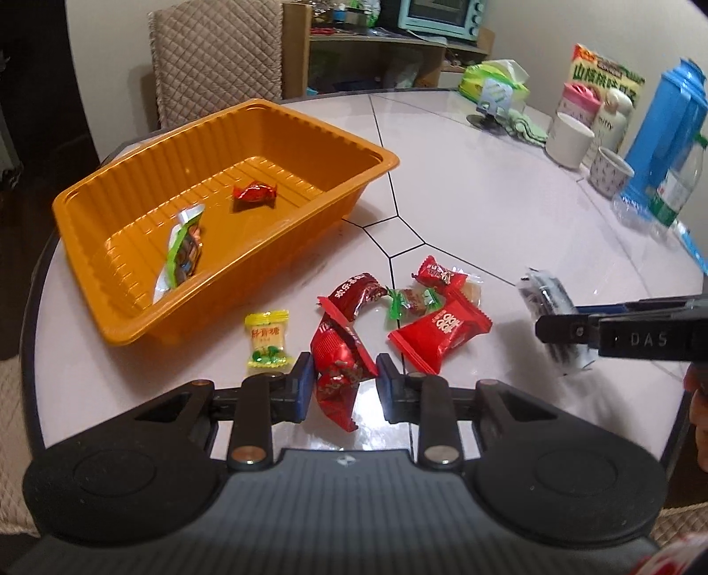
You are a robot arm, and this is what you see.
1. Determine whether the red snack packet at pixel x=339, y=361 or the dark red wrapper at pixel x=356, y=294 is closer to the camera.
The red snack packet.
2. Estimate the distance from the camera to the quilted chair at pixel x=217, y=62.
32.8 inches.
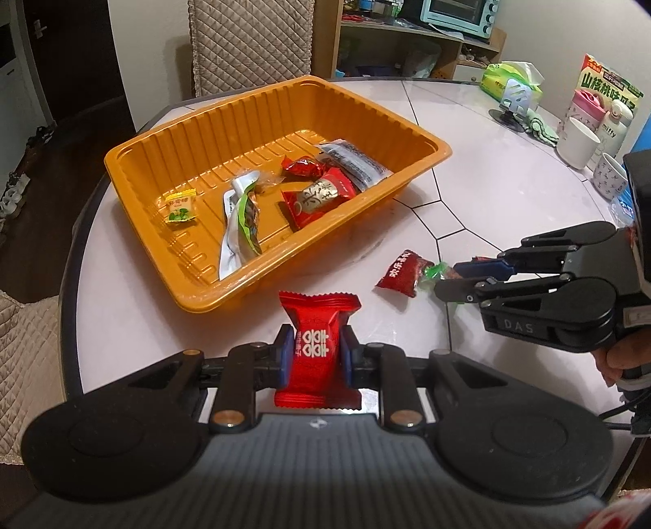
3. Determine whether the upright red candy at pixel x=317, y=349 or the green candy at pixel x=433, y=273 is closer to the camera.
The upright red candy.
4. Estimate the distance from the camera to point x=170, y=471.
1.6 inches.
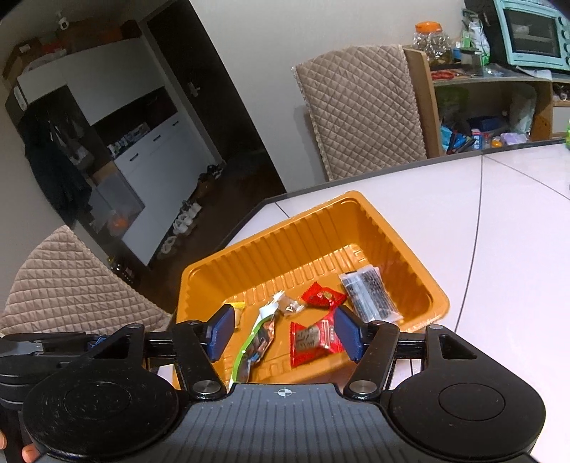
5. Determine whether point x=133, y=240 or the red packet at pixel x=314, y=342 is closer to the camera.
The red packet at pixel x=314, y=342.
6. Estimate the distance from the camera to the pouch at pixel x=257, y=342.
11.2 inches.
